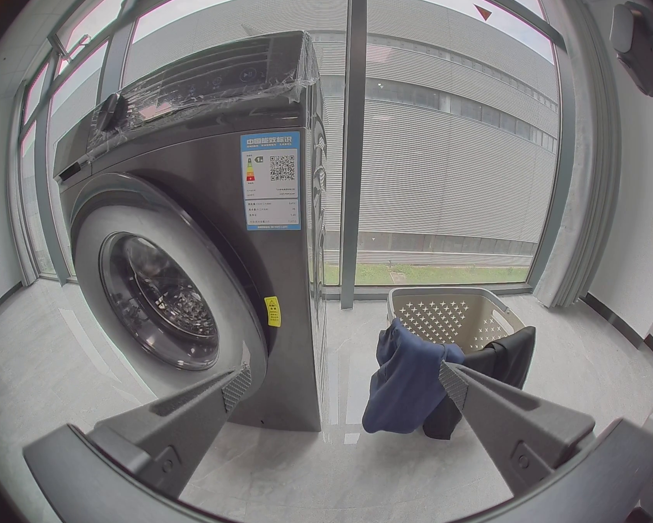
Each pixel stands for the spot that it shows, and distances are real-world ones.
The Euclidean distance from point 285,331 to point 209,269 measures 15.0cm.
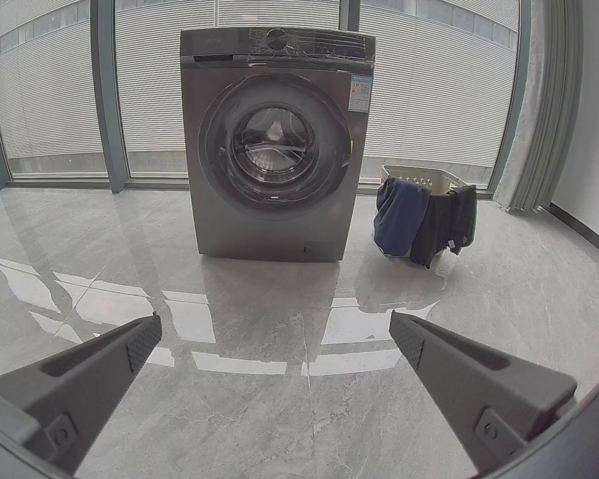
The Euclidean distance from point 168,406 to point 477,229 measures 170.7cm.
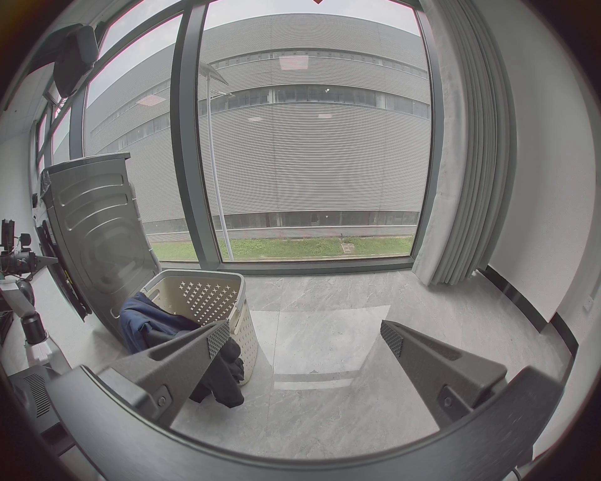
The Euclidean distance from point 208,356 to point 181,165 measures 93.6cm.
